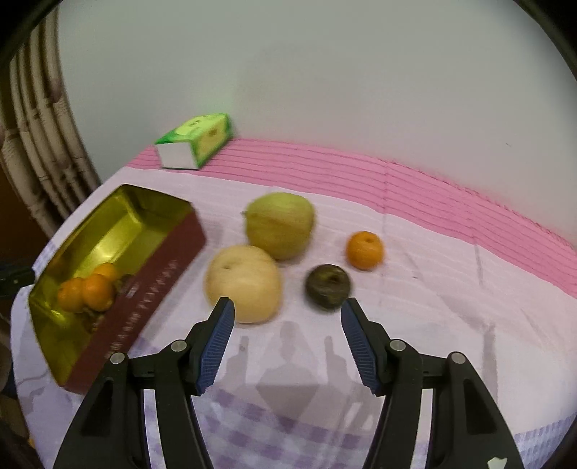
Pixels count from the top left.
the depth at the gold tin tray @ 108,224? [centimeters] 25.4 centimeters or so.
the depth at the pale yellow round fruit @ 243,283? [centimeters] 15.7 centimeters or so.
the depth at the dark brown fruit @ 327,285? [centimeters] 18.0 centimeters or so.
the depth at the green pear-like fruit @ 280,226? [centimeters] 18.7 centimeters or so.
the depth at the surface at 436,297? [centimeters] 18.8 centimeters or so.
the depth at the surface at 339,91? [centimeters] 30.0 centimeters or so.
